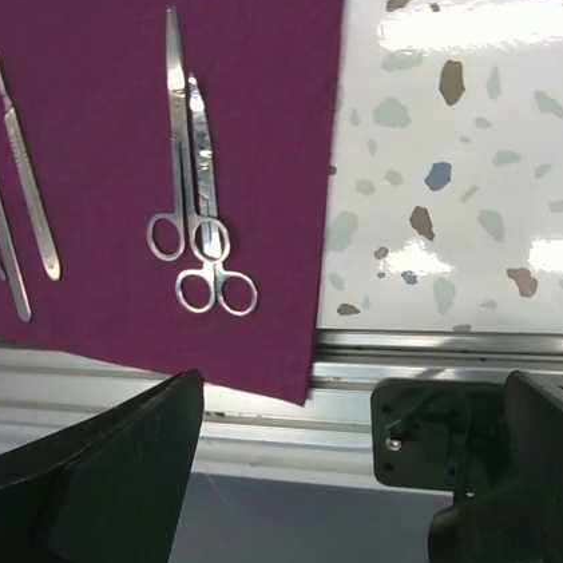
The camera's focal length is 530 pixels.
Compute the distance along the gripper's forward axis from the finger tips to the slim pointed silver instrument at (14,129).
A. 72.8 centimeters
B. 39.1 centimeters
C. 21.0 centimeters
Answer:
C.
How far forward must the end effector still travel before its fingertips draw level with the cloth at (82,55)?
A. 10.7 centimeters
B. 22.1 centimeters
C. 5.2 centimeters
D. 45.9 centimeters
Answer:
B.
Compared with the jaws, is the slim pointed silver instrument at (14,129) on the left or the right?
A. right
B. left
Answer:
B.
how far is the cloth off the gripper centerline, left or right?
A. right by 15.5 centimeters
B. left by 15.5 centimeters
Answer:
B.
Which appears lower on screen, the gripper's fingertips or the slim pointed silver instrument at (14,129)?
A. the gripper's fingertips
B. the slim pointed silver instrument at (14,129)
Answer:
A.
